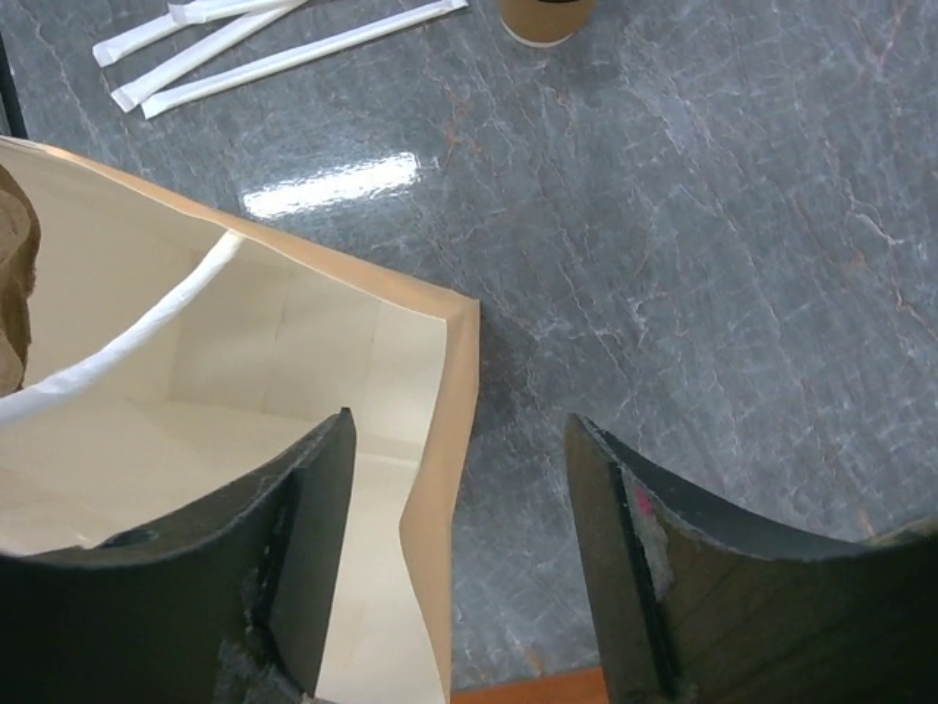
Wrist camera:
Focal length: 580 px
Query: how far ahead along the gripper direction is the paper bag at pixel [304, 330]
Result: 19.6 cm
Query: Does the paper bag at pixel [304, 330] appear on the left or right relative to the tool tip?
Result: left
